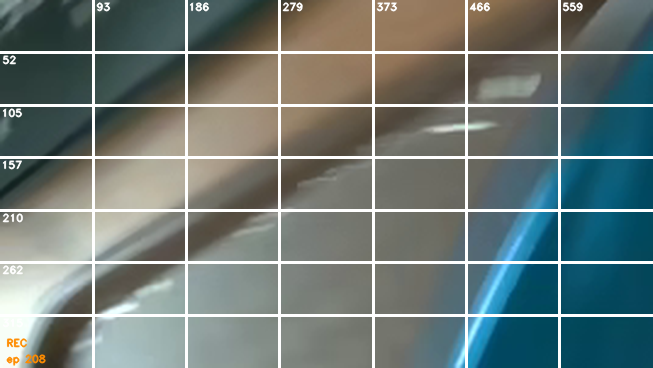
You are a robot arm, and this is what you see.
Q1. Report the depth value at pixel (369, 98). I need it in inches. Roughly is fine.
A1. 10 in

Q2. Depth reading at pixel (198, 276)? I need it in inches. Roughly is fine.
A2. 10 in

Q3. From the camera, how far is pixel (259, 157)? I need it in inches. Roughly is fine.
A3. 10 in

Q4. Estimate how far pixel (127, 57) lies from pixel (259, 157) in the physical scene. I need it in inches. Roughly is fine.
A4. 2 in

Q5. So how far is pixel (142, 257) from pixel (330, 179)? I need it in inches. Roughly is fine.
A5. 3 in

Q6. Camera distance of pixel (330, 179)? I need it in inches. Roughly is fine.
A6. 10 in

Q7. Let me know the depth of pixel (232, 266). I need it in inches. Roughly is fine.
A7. 11 in

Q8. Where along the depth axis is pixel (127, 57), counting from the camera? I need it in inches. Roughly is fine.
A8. 10 in

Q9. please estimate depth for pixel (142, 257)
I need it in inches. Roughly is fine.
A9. 10 in

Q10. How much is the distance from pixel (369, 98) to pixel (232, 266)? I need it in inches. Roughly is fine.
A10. 3 in

